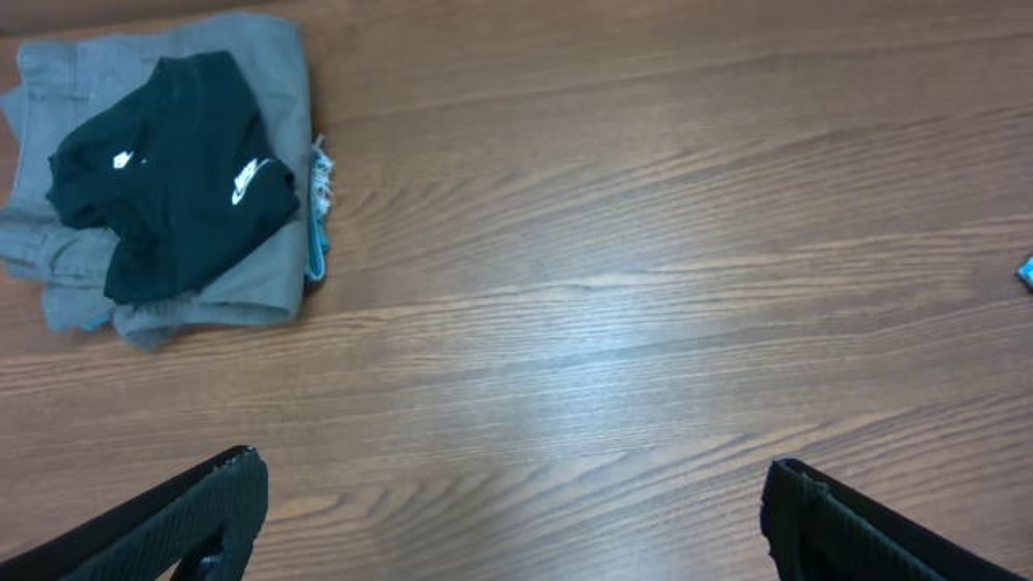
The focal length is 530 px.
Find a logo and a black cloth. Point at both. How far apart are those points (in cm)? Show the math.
Logo: at (242, 179), depth ≈ 41.9 cm
Black cloth: at (152, 163), depth ≈ 42.9 cm
Gap across the image ≈ 8.3 cm
Depth gap = 42.9 - 41.9 = 1.0 cm
Straight-line distance = sqrt(gap across the image^2 + depth gap^2) = sqrt(8.3^2 + 1.0^2) = 8.4 cm
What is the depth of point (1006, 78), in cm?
55.4
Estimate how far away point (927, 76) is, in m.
0.556
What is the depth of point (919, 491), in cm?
45.0
